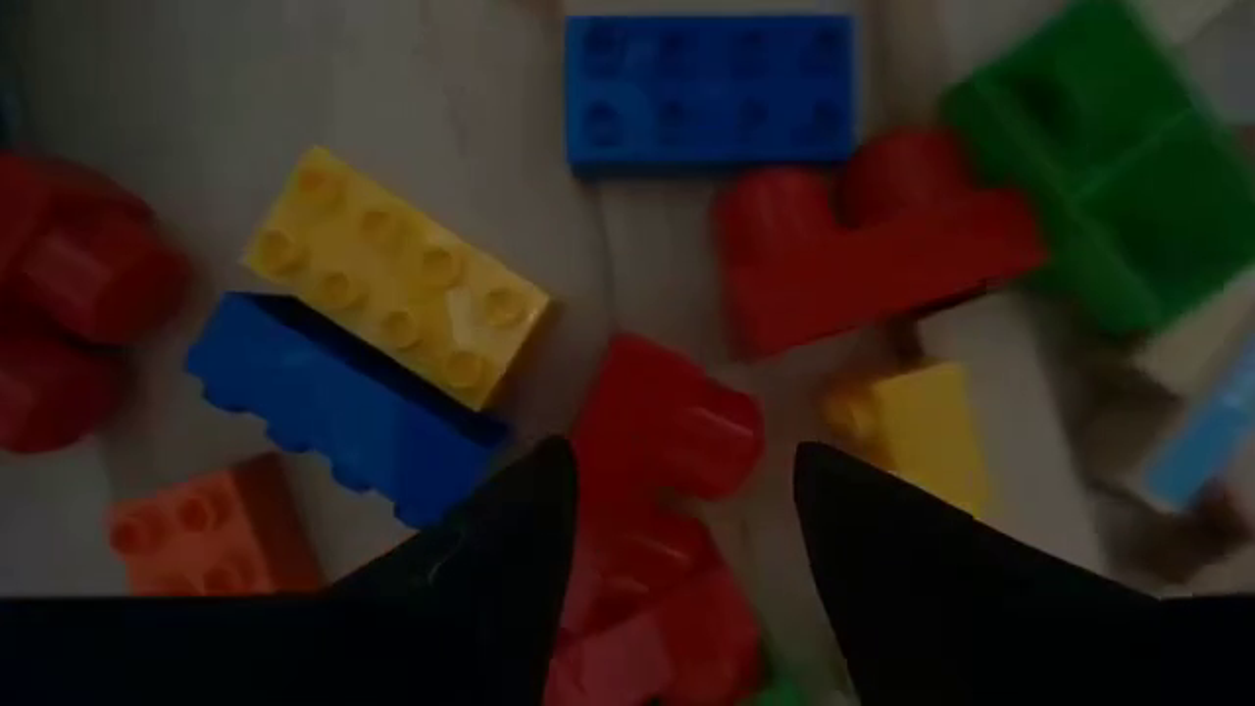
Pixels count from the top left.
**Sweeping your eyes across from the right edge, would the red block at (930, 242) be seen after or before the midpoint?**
Before.

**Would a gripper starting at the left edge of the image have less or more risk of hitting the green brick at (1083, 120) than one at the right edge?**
Less.

